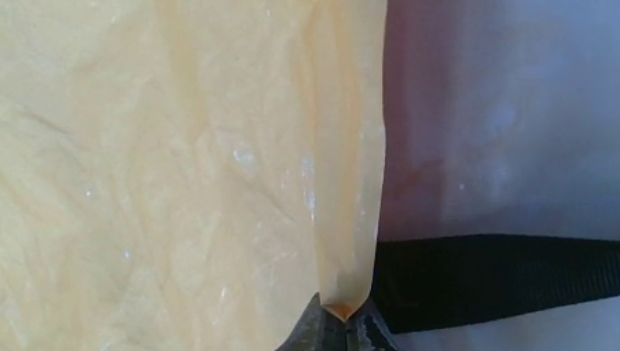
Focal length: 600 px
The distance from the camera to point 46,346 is 21.8 cm.
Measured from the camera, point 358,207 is 14.1 cm away.
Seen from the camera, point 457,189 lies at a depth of 13.1 cm.
